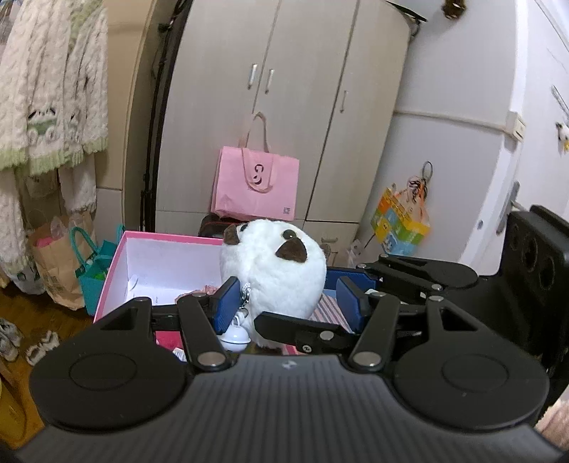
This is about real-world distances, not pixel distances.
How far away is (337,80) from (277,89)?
0.277 metres

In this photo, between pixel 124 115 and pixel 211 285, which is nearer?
pixel 211 285

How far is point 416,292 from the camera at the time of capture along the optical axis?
0.163 meters

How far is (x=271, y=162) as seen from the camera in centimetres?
102.2

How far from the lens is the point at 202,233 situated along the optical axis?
0.955 meters

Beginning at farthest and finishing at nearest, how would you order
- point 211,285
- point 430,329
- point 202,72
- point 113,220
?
point 113,220 → point 202,72 → point 211,285 → point 430,329

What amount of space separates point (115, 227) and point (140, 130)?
46.9 cm

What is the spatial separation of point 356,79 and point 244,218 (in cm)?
79.5

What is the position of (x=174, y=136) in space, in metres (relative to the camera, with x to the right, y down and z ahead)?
(-0.431, -0.317, 0.917)

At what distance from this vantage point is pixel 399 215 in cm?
101.0

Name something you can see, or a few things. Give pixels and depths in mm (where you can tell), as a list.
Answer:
- small white bell charm [233, 337]
- white plush toy [274, 271]: 155 mm
- pink box [117, 265]: 304 mm
- pink tote bag [256, 189]: 999 mm

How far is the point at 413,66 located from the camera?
1093 millimetres

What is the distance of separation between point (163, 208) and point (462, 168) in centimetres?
119.5

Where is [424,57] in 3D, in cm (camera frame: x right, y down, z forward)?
(68.4, -81.2, 101.2)

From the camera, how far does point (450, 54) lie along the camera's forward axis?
0.844 m

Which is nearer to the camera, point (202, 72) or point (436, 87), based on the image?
point (202, 72)

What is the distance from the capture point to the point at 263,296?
0.492 ft

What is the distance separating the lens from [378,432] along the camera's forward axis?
3.5 centimetres
